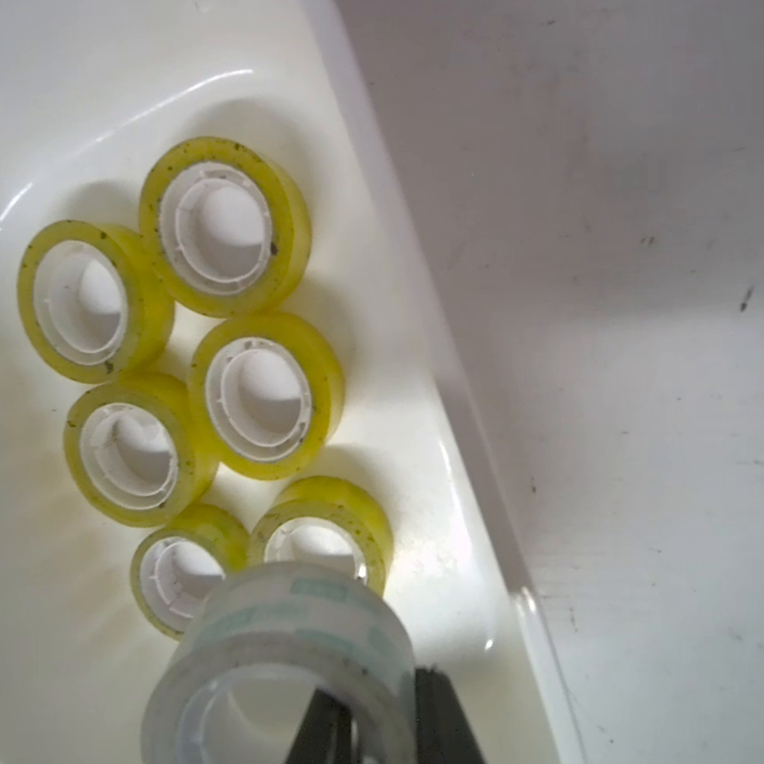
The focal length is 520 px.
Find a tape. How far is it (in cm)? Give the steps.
Pixel: (290, 632)
Edge pixels: (146, 709), (413, 710)
Span in the image = sqrt((413 - 146)^2 + (710 - 709)^2) = 267 px
Real span ≈ 4.3 cm
Distance from the camera = focal length * real span / span in the image = 520 * 4.3 / 267 = 8.4 cm
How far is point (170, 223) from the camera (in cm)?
16.0
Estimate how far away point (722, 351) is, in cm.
15.7
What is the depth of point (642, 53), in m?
0.144
